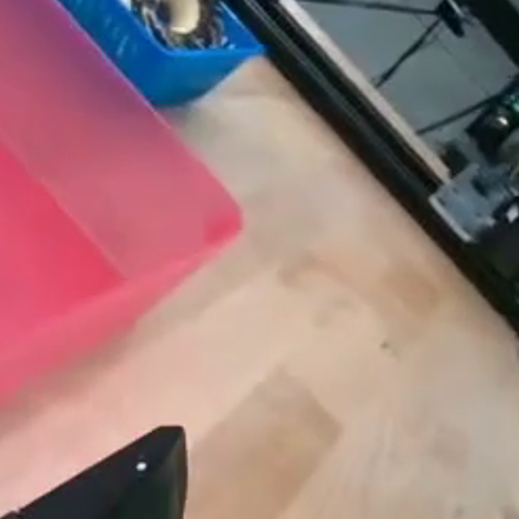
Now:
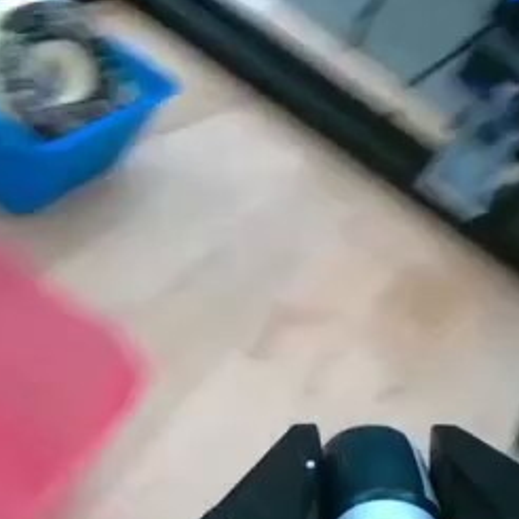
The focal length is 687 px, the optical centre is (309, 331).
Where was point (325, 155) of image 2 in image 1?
[350, 158]
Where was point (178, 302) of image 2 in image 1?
hidden
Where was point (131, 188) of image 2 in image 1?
[206, 126]
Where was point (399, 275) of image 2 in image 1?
[398, 266]
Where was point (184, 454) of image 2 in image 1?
[225, 329]
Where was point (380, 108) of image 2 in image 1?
[399, 138]
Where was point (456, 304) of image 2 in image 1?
[439, 303]
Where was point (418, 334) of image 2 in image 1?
[408, 313]
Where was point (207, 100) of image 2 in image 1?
[263, 84]
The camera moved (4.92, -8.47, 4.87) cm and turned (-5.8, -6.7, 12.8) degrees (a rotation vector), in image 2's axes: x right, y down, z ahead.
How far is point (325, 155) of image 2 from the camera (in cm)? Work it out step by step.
Same point in image 1: (350, 158)
Lens distortion: small
Corrected for the turn = (350, 158) rotated by (5.8, 6.7, -12.8) degrees = (384, 66)
Disparity in y = 66 - 155 = -89 px
Pixels from centre = 66 - 331 = -265 px
Depth = (focal length * move down - pixels from centre * move ahead) / disparity = (687 * (-8.47) - (-265) * 4.87) / (-89) = (-5818.89 - (-1290.55)) / (-89) = -4528.34 / (-89) = 50.9 cm
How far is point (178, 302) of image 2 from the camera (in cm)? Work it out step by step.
Same point in image 1: hidden, so can't triangulate
Depth by eye: about 35.1 cm
